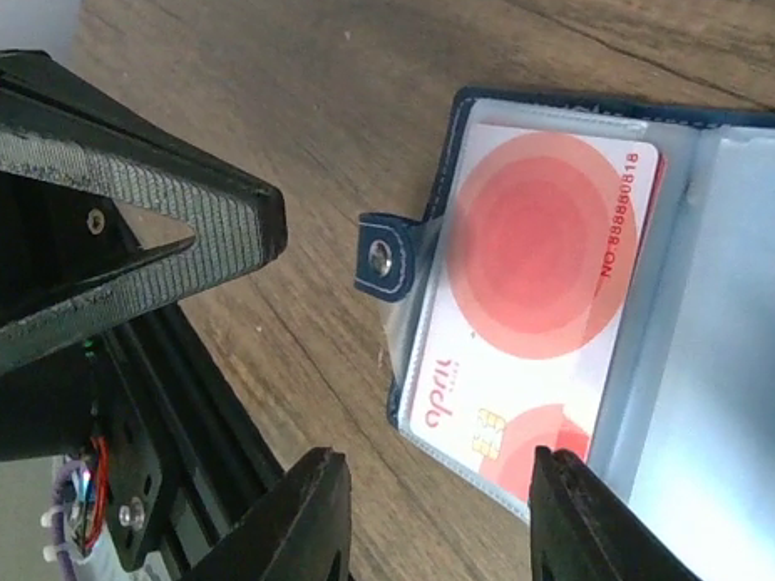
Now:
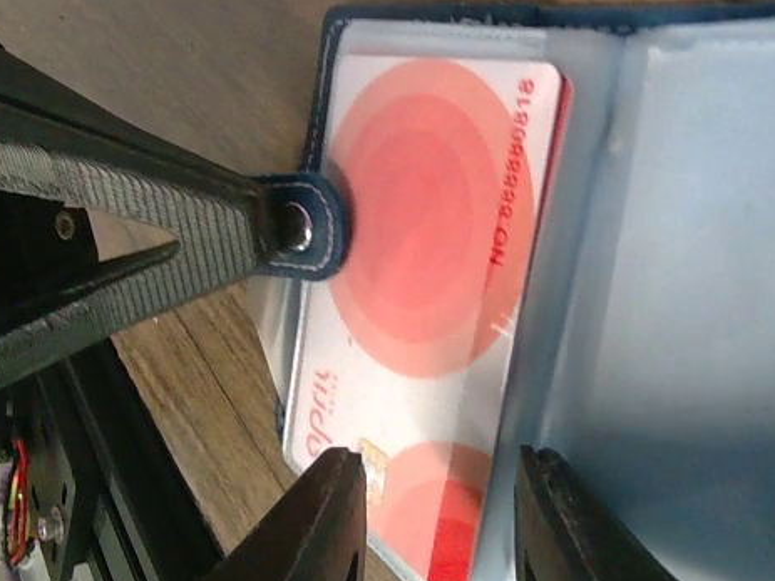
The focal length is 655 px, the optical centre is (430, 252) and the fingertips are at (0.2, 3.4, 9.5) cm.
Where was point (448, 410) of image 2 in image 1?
[561, 381]
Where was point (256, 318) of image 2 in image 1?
[376, 323]
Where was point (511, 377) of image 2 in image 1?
[614, 354]
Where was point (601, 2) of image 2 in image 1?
[681, 104]
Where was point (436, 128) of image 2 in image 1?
[556, 180]
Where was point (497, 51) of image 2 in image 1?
[605, 131]
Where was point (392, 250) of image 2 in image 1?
[514, 266]
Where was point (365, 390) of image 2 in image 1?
[485, 371]
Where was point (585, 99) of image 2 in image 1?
[673, 168]
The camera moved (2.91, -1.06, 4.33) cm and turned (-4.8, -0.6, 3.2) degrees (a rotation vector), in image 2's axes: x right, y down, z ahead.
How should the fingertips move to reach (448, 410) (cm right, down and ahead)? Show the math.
Match in image 1: (561, 381)
Lens distortion: small
With the camera's turn undone = (561, 381) rotated by (4.8, 0.6, -3.2) degrees = (572, 317)
Shift in x = 572 − 448 = 124 px
Pixels from centre = 572 − 430 = 142 px
Depth = (focal length × move right − pixels from centre × move ahead) ÷ shift = (655 × 2.91 − 142 × 4.33) ÷ 124 = (1906.05 − 614.86) ÷ 124 = 1291.19 ÷ 124 = 10.4 cm
Right of the camera = (x − centre x) × depth ÷ focal length = (448 − 430) × 10.4 ÷ 655 = 0.3 cm
Down from the camera = (y − centre y) × depth ÷ focal length = (410 − 252) × 10.4 ÷ 655 = 2.5 cm
Offset = (right, down, depth) − fingertips = (0.3, 2.5, 10.4) − (0.2, 3.4, 9.5) = (0.1, -0.9, 0.9) cm
If I closed now, would that point be between the fingertips? maybe
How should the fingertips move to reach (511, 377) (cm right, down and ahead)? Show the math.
Match in image 1: (614, 354)
Lens distortion: small
With the camera's turn undone = (614, 354) rotated by (4.8, 0.6, -3.2) degrees = (624, 288)
Shift in x = 624 − 511 = 113 px
Pixels from centre = 624 − 430 = 194 px
Depth = (focal length × move right − pixels from centre × move ahead) ÷ shift = (655 × 2.91 − 194 × 4.33) ÷ 113 = (1906.05 − 840.02) ÷ 113 = 1066.03 ÷ 113 = 9.4 cm
Right of the camera = (x − centre x) × depth ÷ focal length = (511 − 430) × 9.4 ÷ 655 = 1.2 cm
Down from the camera = (y − centre y) × depth ÷ focal length = (377 − 252) × 9.4 ÷ 655 = 1.8 cm
Offset = (right, down, depth) − fingertips = (1.2, 1.8, 9.4) − (0.2, 3.4, 9.5) = (1.0, -1.6, -0.1) cm
If I closed now, would that point be between the fingertips? maybe
